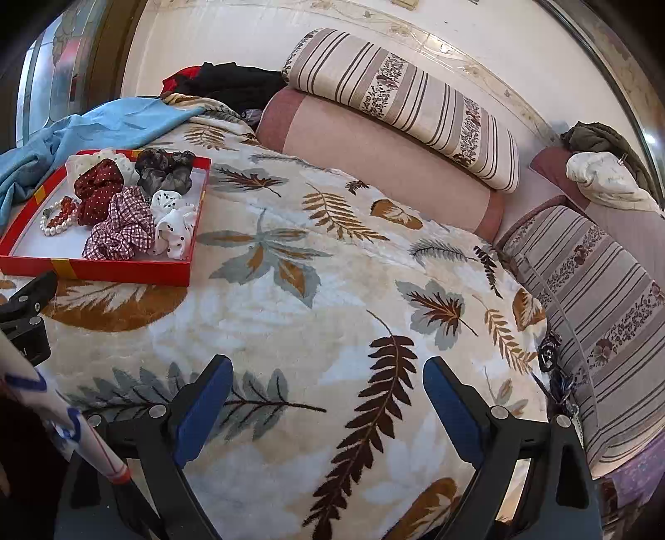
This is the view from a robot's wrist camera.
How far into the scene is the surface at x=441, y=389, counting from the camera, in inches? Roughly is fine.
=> About 4 inches
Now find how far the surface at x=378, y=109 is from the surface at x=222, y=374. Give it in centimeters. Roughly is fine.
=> About 65 centimeters
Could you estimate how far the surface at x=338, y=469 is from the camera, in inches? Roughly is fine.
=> About 6 inches
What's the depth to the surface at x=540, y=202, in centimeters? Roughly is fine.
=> About 60 centimeters
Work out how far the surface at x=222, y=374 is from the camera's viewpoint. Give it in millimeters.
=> About 99 millimeters
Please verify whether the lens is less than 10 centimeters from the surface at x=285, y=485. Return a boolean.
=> False
